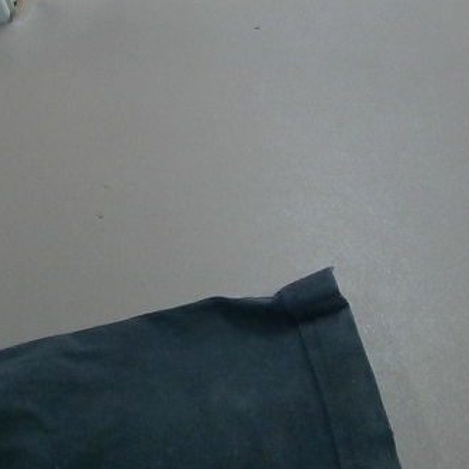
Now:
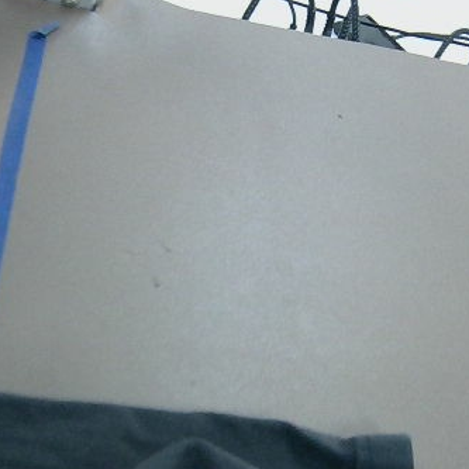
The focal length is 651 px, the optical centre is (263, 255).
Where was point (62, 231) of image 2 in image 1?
[11, 201]
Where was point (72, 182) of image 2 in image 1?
[14, 161]
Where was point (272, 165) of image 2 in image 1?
[197, 89]
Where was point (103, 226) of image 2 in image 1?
[46, 186]
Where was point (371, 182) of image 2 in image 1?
[298, 72]
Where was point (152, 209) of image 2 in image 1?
[89, 159]
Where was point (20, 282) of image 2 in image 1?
out of view
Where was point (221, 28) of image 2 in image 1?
out of view
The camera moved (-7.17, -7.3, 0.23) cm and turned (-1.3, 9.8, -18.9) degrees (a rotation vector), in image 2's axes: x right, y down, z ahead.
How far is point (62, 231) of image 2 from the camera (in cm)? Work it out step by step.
Same point in image 1: (11, 201)
Lens distortion: small
With the camera's turn undone = (11, 201) rotated by (1.3, -9.8, 18.9) degrees = (-89, 76)
Disparity in y = 76 - 231 = -155 px
Pixels from centre = 76 - 255 = -179 px
Depth = (focal length * move down - pixels from centre * move ahead) / disparity = (651 * (-7.3) - (-179) * 0.23) / (-155) = (-4752.3 - (-41.17)) / (-155) = -4711.13 / (-155) = 30.4 cm
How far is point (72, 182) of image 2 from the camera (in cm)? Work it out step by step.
Same point in image 1: (14, 161)
Lens distortion: small
With the camera's turn undone = (14, 161) rotated by (1.3, -9.8, 18.9) degrees = (-71, 36)
Disparity in y = 36 - 182 = -146 px
Pixels from centre = 36 - 255 = -219 px
Depth = (focal length * move down - pixels from centre * move ahead) / disparity = (651 * (-7.3) - (-219) * 0.23) / (-146) = (-4752.3 - (-50.37)) / (-146) = -4701.93 / (-146) = 32.2 cm
